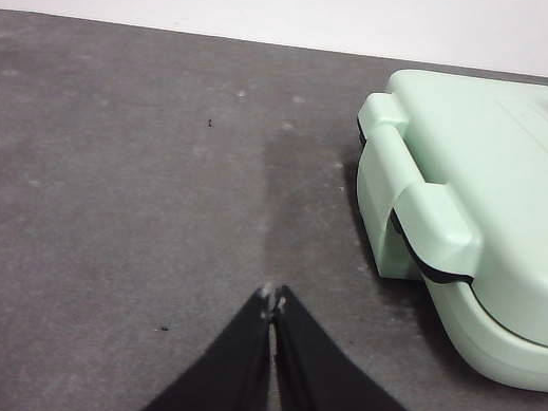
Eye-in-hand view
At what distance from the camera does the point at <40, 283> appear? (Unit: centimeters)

approximately 27 centimeters

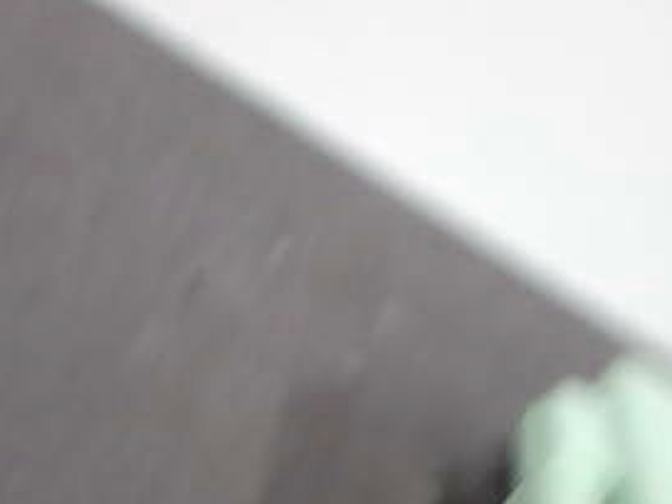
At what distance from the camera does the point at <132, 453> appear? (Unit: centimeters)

approximately 36 centimeters

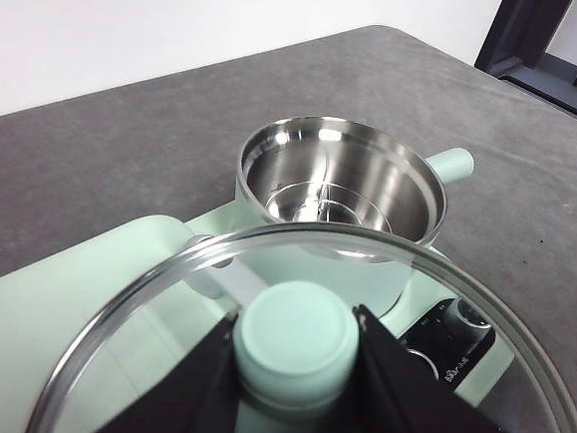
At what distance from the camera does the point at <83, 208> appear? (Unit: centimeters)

approximately 46 centimeters

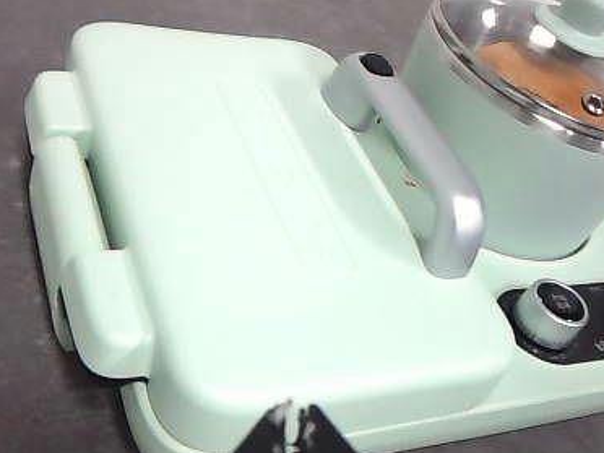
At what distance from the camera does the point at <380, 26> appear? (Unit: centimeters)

approximately 73 centimeters

